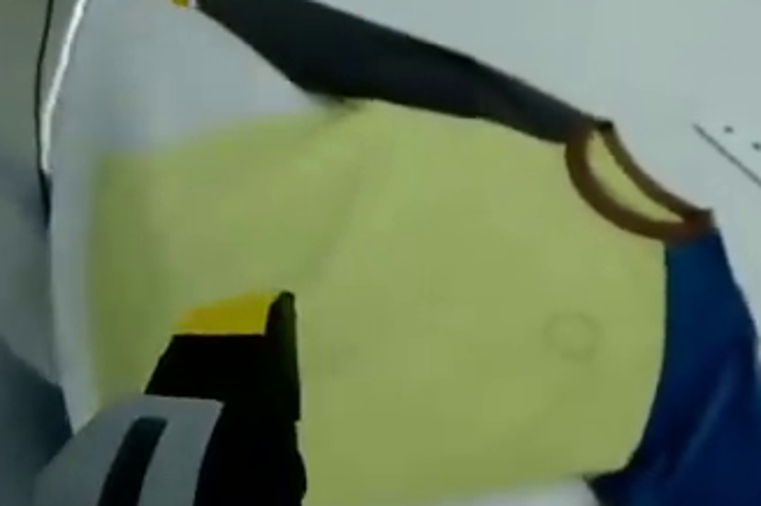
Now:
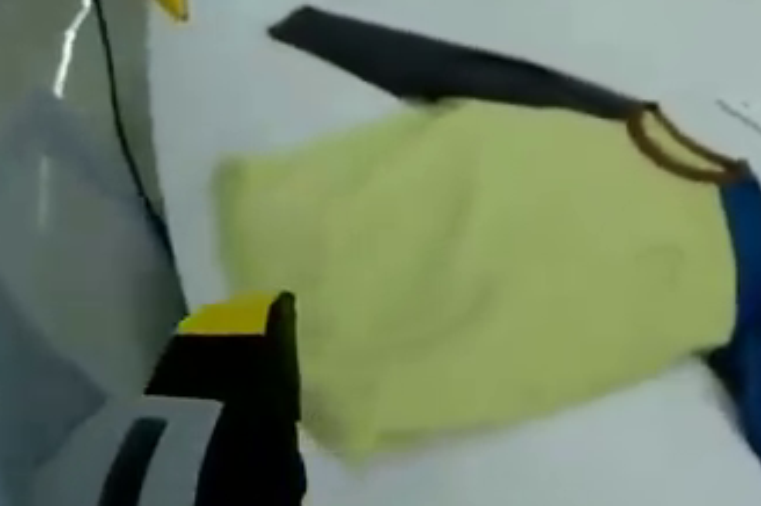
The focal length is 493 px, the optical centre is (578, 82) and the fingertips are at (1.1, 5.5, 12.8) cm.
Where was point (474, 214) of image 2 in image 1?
[347, 249]
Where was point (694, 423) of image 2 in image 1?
out of view
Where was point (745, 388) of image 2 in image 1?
out of view
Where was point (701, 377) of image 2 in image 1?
out of view
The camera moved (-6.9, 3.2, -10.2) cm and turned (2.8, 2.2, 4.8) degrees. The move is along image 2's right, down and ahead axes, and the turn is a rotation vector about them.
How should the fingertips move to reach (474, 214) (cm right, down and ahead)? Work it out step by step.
In image 1: (347, 249)
Lens distortion: too large to triangulate
Estimated depth ≈ 36.1 cm
Right of the camera ≈ -7.9 cm
Down from the camera ≈ 10.1 cm
Offset = (right, down, depth) - fingertips = (-7.9, 10.1, 36.1) - (1.1, 5.5, 12.8) = (-9.0, 4.6, 23.3) cm
Between the fingers? no
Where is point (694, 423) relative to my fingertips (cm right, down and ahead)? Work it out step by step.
In image 1: out of view, so can't triangulate
Estimated depth ≈ 24.8 cm
Right of the camera ≈ 7.3 cm
Down from the camera ≈ 21.4 cm
Offset = (right, down, depth) - fingertips = (7.3, 21.4, 24.8) - (1.1, 5.5, 12.8) = (6.2, 15.9, 12.0) cm
Between the fingers? no
